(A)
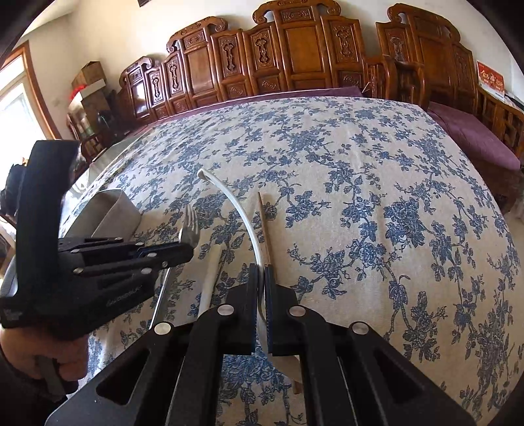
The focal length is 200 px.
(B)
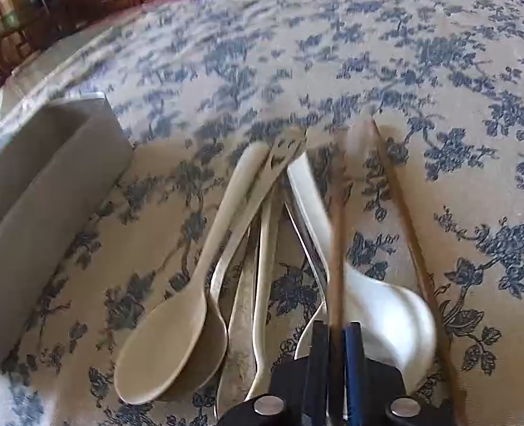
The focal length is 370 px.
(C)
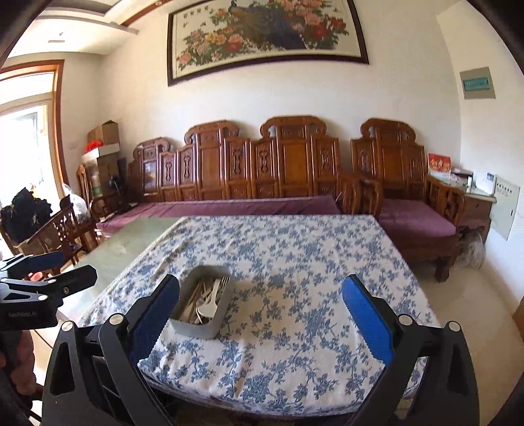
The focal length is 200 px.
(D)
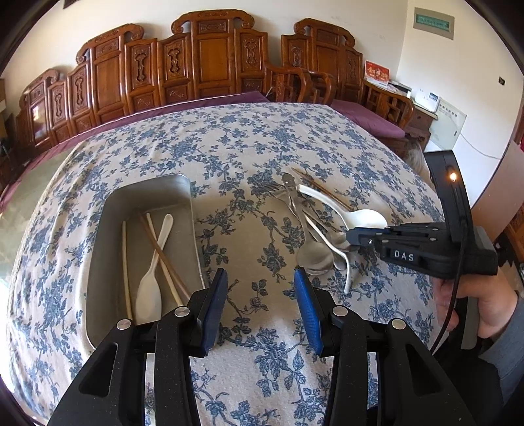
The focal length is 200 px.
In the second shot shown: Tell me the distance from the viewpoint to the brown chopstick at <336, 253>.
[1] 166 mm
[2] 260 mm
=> 1
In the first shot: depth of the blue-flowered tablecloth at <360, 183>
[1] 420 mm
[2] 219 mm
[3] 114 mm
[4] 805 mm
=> 2
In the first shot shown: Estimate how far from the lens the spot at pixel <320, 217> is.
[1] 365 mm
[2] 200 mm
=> 2
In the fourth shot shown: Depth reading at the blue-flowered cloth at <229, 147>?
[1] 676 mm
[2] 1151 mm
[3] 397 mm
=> 3
